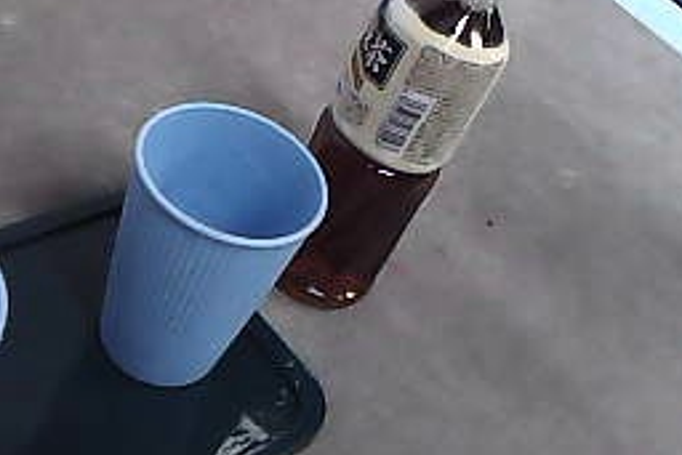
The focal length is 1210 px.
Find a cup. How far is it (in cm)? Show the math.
Pixel: (225, 187)
Opposite edges: (188, 380), (243, 109)
Size in pixels = sqrt((243 - 188)^2 + (380 - 109)^2) = 277 px
True size: about 12.4 cm
Distance from the camera = focal length * true size / size in pixels = 1210 * 12.4 / 277 = 54.2 cm
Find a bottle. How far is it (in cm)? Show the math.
Pixel: (416, 86)
Opposite edges: (338, 83), (452, 152)
Size in pixels = sqrt((452 - 338)^2 + (152 - 83)^2) = 133 px
True size: about 6.2 cm
Distance from the camera = focal length * true size / size in pixels = 1210 * 6.2 / 133 = 56.4 cm
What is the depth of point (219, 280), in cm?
49.3
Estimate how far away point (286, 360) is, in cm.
58.0
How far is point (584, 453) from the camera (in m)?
0.62
